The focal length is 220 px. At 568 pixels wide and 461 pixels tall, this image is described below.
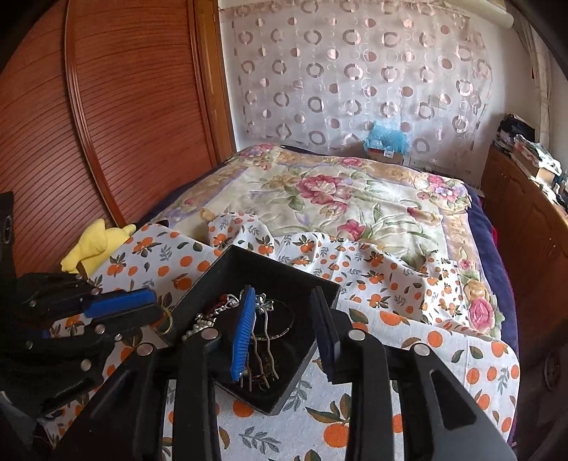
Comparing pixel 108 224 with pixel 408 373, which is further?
pixel 108 224

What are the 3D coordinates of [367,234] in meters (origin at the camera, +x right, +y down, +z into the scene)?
(0.297, -0.018, 0.726)

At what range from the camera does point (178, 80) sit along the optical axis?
78.9cm

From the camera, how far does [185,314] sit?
196mm

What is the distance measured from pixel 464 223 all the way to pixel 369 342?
1.039 meters

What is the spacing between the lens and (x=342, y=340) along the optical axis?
0.078 meters

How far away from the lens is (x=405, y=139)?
4.803ft

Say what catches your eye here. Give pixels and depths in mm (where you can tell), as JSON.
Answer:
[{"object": "black box", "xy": [284, 273], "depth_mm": 214}, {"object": "ring", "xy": [166, 321]}]

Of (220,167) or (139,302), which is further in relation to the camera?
(220,167)

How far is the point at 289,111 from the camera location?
176.0cm

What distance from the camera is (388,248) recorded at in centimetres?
66.7

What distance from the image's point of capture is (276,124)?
6.210 ft

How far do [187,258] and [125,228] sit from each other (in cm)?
63.9

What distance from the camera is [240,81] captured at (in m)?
1.684

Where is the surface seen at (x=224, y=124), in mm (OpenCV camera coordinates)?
(-593, -1167, 1943)

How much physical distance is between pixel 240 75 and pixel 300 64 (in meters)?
0.606

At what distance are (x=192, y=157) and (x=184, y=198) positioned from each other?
1.135 feet

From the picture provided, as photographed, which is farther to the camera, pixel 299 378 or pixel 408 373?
pixel 299 378
